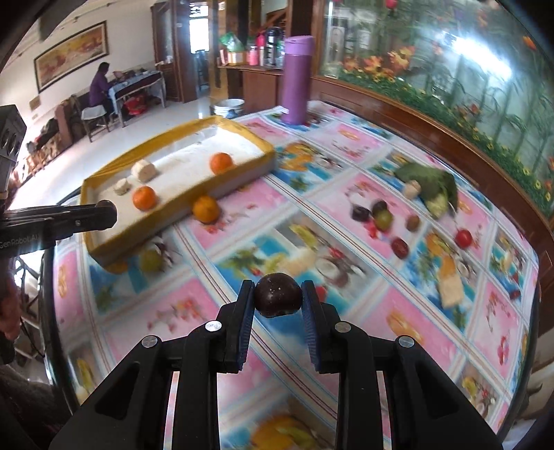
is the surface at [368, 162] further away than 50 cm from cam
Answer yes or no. no
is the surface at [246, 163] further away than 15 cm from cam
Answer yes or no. yes
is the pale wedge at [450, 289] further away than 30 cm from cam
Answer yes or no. no
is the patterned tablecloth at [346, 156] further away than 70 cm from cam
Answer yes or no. no
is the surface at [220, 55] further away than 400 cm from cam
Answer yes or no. no
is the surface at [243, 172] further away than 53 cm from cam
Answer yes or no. no
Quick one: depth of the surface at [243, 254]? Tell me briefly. Close to 22.7 cm.
